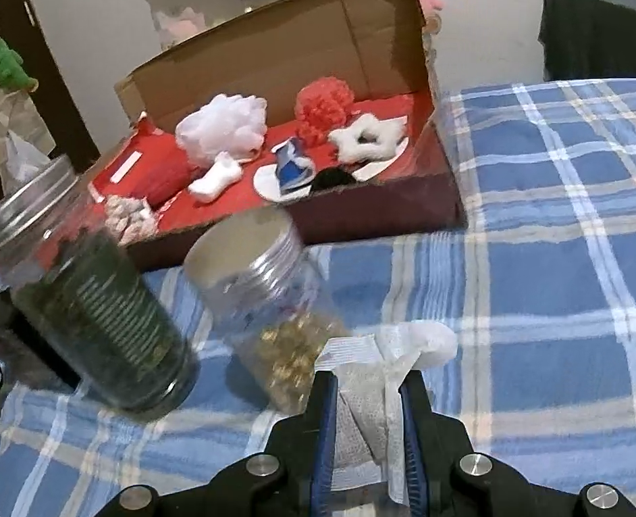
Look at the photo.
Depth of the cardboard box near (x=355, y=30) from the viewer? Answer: The depth is 39 cm.
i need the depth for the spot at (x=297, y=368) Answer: Its depth is about 15 cm.
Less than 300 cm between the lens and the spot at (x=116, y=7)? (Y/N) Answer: Y
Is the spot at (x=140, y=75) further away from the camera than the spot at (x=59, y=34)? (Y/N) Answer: N
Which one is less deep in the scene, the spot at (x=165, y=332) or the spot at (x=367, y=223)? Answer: The spot at (x=165, y=332) is closer.
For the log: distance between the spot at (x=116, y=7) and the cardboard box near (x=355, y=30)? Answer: Approximately 138 cm.
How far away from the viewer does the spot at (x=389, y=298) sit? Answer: Depth: 20 cm.
